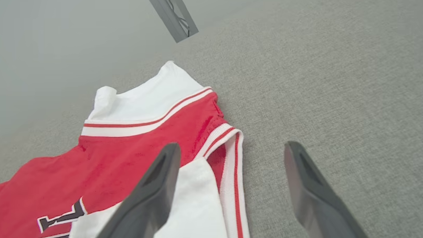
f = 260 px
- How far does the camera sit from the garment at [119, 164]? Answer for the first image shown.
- 244 millimetres.
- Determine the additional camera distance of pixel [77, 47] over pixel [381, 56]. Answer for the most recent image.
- 489 millimetres.
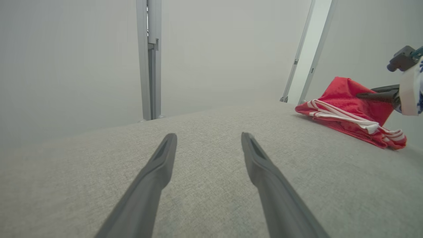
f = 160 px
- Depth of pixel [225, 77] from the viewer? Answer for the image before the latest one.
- 278 millimetres.
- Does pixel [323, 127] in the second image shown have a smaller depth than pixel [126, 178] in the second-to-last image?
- No.
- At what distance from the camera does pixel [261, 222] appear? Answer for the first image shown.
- 162 millimetres.
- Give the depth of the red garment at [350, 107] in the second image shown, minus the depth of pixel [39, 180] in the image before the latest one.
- 55 millimetres.
